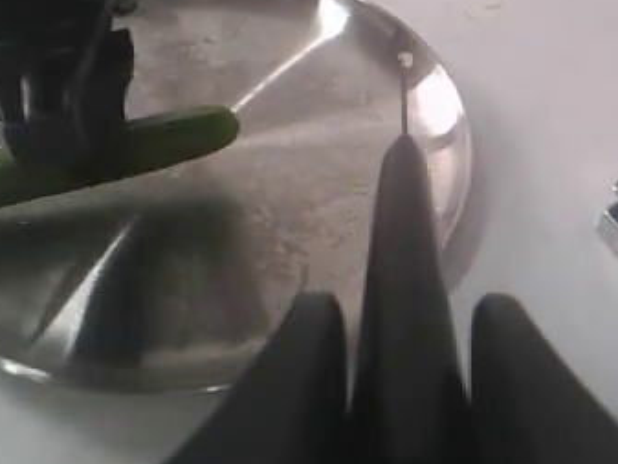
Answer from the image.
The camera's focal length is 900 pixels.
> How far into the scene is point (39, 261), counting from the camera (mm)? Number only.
412
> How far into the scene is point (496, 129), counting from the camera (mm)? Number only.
478
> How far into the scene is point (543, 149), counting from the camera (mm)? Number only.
468
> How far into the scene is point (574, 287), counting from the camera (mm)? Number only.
412
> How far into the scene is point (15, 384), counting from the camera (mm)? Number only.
379
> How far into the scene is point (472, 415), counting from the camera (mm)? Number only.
105
